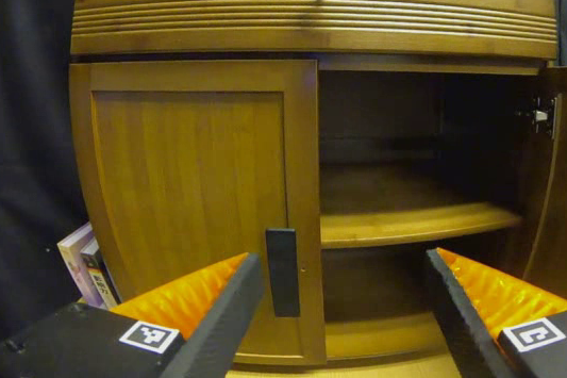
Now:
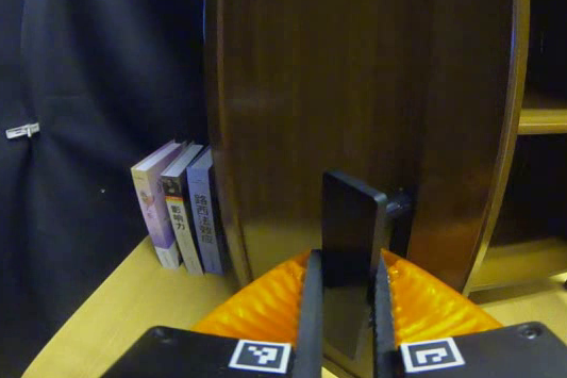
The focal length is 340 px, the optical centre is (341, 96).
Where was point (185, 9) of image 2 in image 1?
hidden
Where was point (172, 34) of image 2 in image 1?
hidden
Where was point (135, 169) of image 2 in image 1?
[60, 245]
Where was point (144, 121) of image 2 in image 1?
[73, 192]
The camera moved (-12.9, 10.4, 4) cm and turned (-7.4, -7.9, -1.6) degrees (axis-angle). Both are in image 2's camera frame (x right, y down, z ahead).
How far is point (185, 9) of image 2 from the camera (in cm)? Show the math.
Match in image 1: hidden, so can't triangulate
Depth ≈ 68.8 cm
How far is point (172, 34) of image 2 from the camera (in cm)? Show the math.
Match in image 1: hidden, so can't triangulate
Depth ≈ 69.9 cm
